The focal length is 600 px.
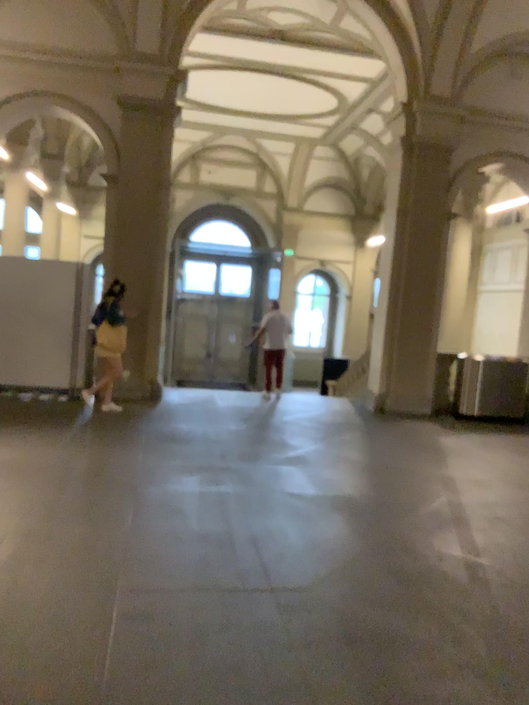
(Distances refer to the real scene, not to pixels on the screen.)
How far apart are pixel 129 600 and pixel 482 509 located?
9.98 feet

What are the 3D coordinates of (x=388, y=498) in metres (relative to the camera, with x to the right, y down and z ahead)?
(1.01, 1.21, 4.89)

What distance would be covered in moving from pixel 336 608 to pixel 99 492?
214cm

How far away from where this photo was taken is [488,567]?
146 inches

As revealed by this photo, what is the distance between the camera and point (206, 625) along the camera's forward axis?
2805mm

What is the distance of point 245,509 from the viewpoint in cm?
438

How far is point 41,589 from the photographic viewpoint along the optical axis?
301 centimetres

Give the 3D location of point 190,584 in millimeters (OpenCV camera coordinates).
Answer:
(-405, 1251, 3191)

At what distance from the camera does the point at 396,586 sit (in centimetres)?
335

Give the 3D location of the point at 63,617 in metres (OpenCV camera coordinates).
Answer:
(-0.94, 1.24, 2.78)

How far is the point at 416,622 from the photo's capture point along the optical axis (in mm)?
2982

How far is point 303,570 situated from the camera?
347 cm

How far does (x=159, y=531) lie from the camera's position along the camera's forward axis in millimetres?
3855

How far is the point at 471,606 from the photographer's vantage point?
3.20m
